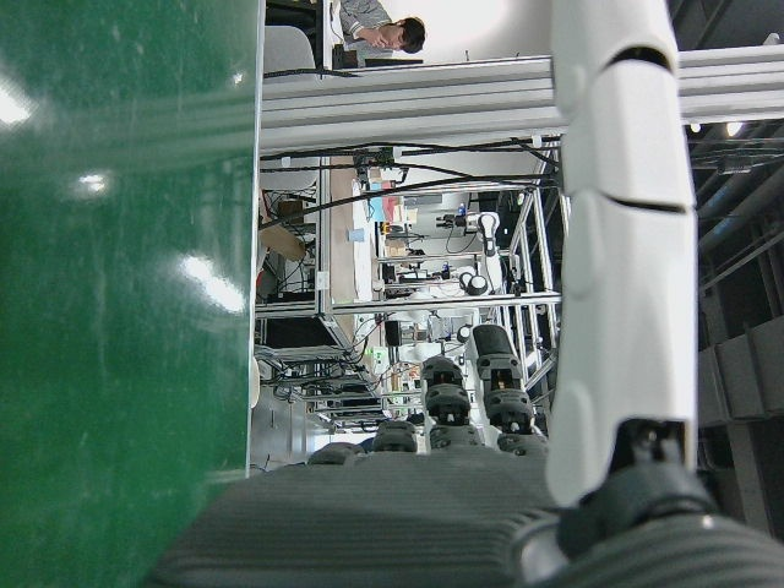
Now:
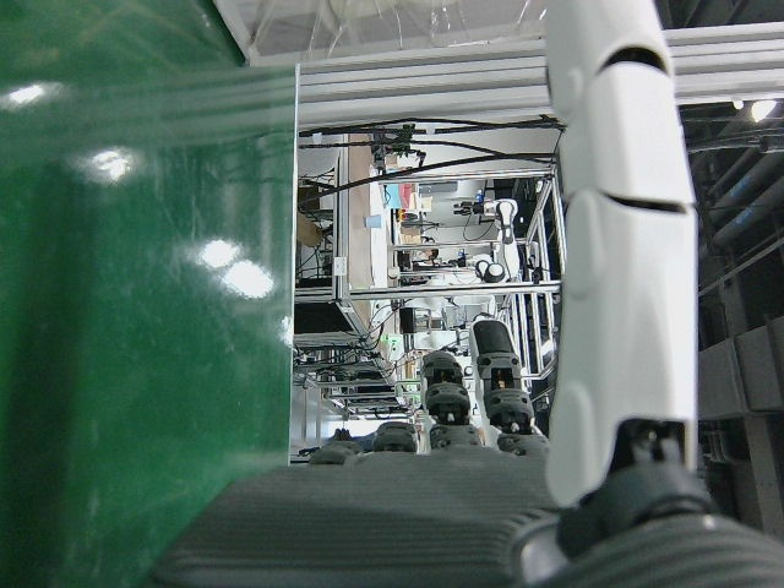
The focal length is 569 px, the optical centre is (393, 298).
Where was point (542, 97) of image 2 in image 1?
[506, 121]
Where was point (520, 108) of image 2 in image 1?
[485, 132]
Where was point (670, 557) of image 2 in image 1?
on the gripper
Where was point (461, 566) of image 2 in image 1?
on the gripper
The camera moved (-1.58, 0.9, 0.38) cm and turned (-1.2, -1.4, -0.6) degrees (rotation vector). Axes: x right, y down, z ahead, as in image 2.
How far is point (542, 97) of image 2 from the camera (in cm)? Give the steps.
Match in image 1: (506, 121)
Lens distortion: small
Without the rotation = (506, 121) rotated by (1.2, 1.4, 0.6) degrees = (523, 108)
Shift in x = 523 - 542 = -19 px
Pixels from centre = 523 - 393 = 130 px
Depth = (focal length * move right - pixels from centre * move ahead) / shift = (569 * (-1.58) - 130 * 0.38) / (-19) = (-899.02 - 49.4) / (-19) = -948.42 / (-19) = 49.9 cm
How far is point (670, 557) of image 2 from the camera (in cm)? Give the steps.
Match in image 1: it moves with the camera, so can't triangulate
Depth by eye ~ 6.9 cm
